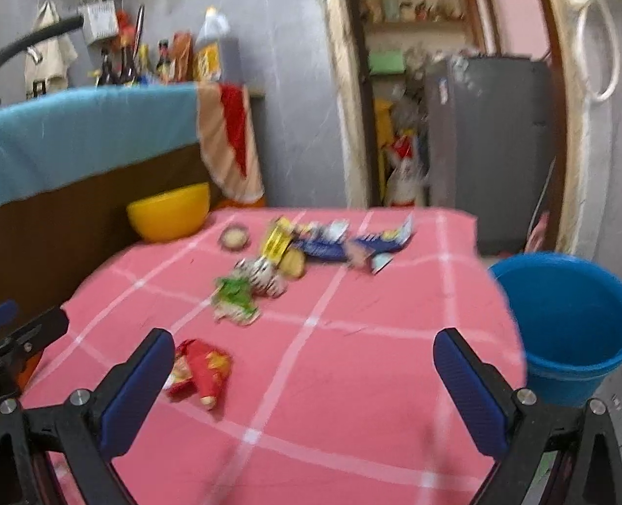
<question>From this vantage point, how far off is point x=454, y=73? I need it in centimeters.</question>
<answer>Roughly 87.6 cm.</answer>
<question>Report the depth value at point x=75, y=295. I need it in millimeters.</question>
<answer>I'd estimate 277 mm.</answer>
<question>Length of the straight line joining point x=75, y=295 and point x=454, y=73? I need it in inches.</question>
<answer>Around 48.6 in.</answer>
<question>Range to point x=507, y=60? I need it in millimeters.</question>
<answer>Roughly 791 mm.</answer>
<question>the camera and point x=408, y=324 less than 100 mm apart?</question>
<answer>No.</answer>
